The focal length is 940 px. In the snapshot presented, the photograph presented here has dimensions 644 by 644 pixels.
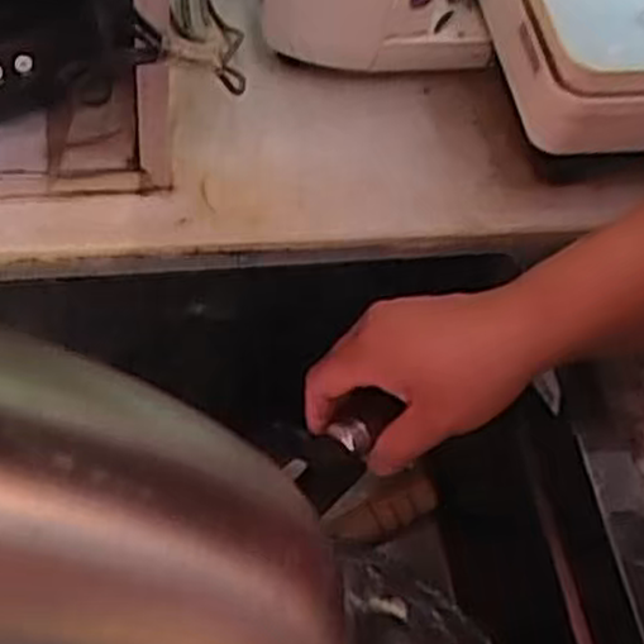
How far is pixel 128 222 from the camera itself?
52.6 cm

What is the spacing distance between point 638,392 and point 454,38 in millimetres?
224

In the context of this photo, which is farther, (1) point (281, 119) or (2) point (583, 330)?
(1) point (281, 119)

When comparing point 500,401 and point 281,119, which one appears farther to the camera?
point 281,119

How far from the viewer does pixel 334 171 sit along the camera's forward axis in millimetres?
554

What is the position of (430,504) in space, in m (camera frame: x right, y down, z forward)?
(0.076, 0.128, 0.699)

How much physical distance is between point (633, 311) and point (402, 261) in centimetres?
14.1

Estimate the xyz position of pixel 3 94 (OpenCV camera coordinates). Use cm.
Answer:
(-17.3, -12.3, 49.1)

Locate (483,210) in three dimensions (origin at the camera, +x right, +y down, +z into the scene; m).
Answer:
(0.092, -0.064, 0.547)

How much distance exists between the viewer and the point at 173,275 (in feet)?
1.75

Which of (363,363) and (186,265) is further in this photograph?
(186,265)

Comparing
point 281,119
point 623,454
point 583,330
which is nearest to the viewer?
point 583,330

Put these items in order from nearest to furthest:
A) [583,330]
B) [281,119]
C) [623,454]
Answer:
[583,330]
[623,454]
[281,119]

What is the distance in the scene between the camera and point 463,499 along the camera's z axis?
27.67 inches

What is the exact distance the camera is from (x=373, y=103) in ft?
1.93

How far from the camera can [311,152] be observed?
0.56 m

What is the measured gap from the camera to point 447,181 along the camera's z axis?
1.822ft

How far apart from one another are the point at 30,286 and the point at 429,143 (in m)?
0.25

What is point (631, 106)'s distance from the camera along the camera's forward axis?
476 mm

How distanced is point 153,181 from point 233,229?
2.22 inches

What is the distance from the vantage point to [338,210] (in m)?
0.54

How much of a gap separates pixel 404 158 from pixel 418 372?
0.516 feet

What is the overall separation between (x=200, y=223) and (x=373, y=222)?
0.10 m
